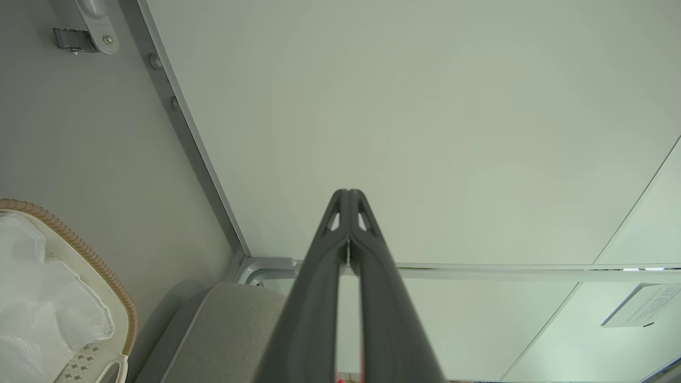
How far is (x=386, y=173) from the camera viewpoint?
2.155 ft

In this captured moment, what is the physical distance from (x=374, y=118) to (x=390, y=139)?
6.4cm

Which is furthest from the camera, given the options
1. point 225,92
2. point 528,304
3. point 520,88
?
point 528,304

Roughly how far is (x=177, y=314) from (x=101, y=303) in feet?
1.049

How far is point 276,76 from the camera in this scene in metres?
0.541

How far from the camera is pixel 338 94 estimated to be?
1.813ft

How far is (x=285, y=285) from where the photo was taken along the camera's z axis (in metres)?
0.938

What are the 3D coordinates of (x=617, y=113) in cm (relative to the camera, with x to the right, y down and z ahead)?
(56.8, -14.3, 50.8)

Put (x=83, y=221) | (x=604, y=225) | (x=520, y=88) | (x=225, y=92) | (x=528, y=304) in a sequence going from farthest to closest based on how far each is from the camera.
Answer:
1. (x=528, y=304)
2. (x=604, y=225)
3. (x=225, y=92)
4. (x=520, y=88)
5. (x=83, y=221)

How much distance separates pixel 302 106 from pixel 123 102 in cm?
37.0

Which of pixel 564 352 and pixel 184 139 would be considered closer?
pixel 184 139

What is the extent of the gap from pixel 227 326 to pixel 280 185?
1.159ft

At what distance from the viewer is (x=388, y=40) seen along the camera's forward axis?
1.588 ft

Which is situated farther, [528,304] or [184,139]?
[528,304]

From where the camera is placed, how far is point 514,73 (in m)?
0.491

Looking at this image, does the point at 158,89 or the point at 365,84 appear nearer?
the point at 365,84

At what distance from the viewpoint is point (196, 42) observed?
20.26 inches

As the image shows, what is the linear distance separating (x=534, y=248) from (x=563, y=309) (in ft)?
1.157

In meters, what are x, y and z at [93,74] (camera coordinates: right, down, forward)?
(-0.459, -0.201, 0.456)

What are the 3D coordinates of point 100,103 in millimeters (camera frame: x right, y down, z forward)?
(-456, -150, 470)

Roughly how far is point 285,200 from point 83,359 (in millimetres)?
491

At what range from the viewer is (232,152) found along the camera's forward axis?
0.660 meters

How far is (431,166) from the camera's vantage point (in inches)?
24.84
